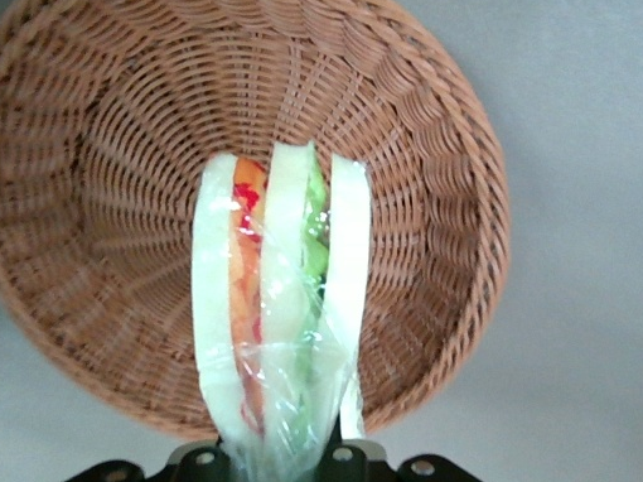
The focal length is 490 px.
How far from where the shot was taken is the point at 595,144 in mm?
271

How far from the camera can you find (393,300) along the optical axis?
31.1cm

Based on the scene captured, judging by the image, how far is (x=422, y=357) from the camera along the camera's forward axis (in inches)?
11.27

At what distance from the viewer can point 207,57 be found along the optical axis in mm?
266

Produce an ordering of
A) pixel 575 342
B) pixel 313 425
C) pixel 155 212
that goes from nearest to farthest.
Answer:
pixel 313 425
pixel 155 212
pixel 575 342

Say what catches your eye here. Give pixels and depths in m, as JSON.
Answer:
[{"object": "sandwich", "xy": [279, 312], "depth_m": 0.130}, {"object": "basket", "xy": [95, 134], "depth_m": 0.292}]

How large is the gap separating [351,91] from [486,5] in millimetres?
82

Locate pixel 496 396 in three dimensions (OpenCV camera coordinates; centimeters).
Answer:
(13.0, 11.6, 35.4)

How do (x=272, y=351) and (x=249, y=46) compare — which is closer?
(x=272, y=351)

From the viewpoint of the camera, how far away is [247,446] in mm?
121

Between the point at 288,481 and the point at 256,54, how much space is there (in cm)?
21.5

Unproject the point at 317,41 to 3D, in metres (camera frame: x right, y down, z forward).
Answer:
(-0.002, -0.101, 0.251)

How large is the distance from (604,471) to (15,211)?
0.456 metres

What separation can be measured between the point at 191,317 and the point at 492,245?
7.95 inches

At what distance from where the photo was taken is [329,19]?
0.741ft

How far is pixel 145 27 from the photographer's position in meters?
0.253

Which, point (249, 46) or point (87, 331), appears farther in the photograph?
point (87, 331)

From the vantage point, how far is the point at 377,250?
29.2cm
